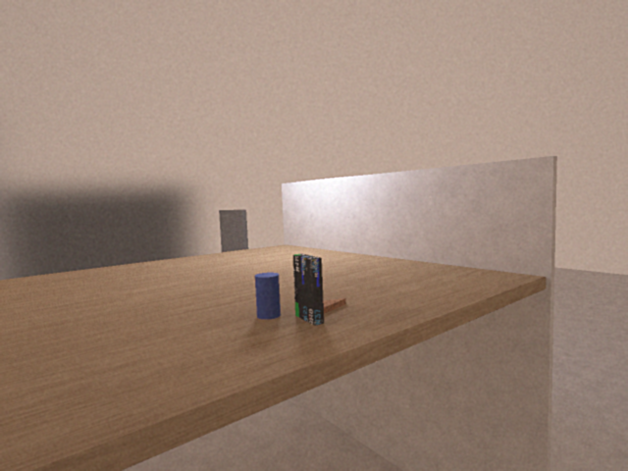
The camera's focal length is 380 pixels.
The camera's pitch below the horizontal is 5°.
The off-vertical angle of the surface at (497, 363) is 0°.
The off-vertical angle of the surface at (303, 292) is 0°.
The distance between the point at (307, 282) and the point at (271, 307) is 82 millimetres.
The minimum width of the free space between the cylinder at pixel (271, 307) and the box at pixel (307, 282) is 25 millimetres.
